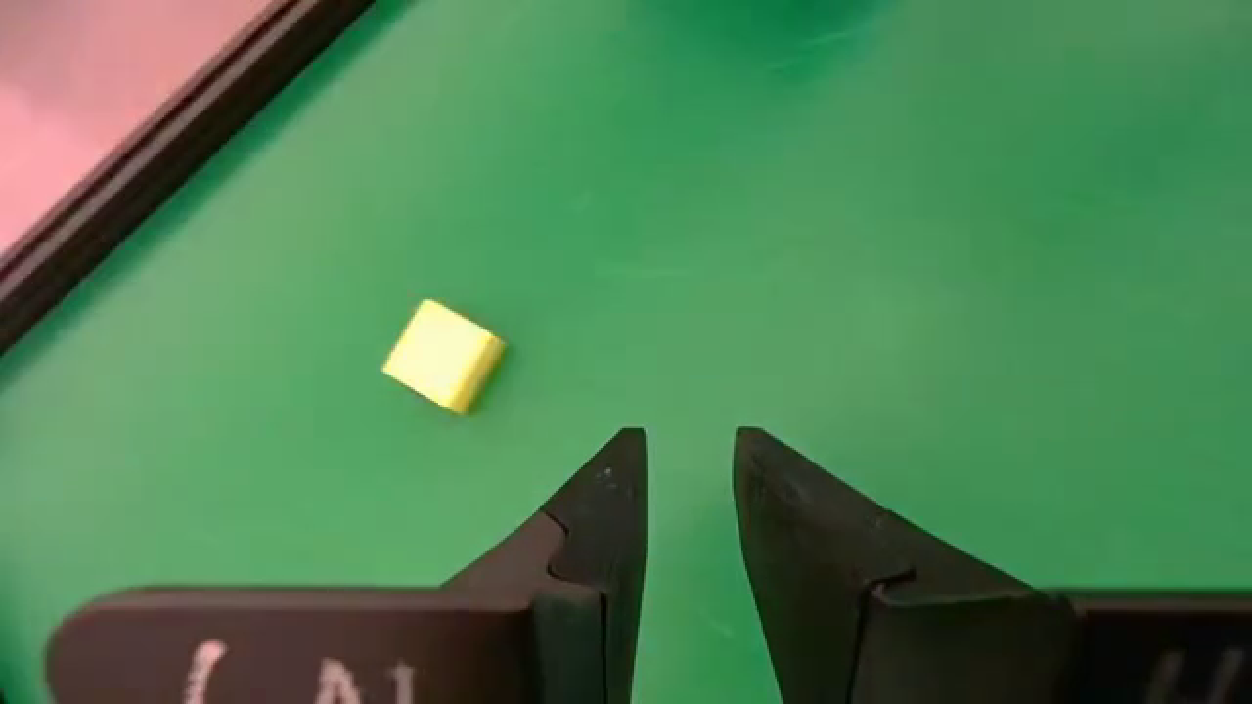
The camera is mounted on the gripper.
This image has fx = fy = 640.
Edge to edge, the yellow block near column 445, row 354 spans 32 mm.
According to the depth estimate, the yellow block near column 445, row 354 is 215 mm from the camera.
